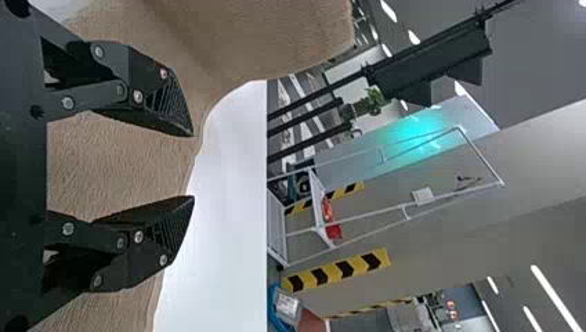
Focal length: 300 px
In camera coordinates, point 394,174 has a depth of 234.7 centimeters.
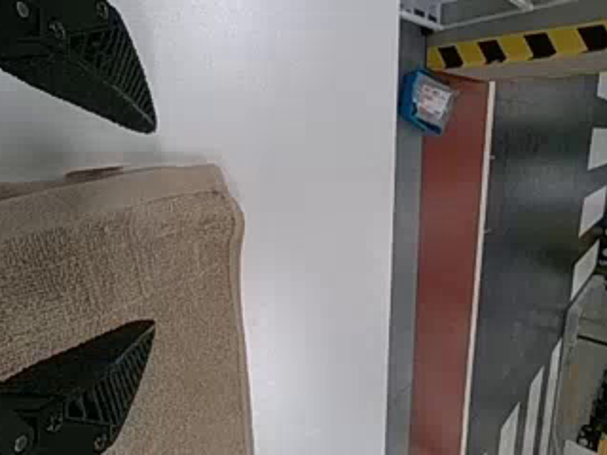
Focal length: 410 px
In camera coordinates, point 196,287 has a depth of 25.1 centimeters.
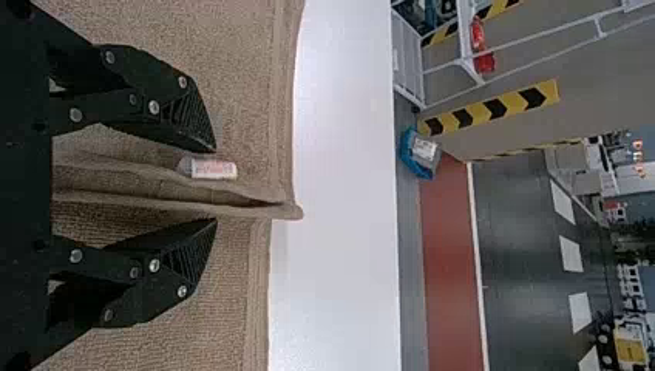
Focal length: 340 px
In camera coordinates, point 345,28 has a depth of 36.8 centimeters.
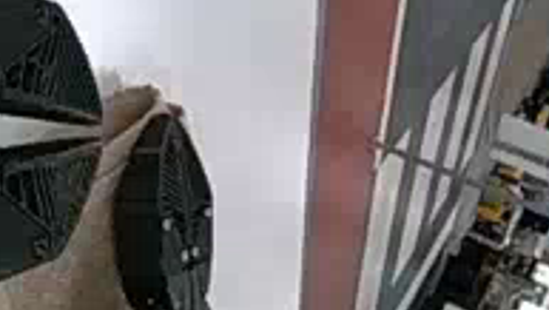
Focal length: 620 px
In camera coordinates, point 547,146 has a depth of 761.3 centimeters.
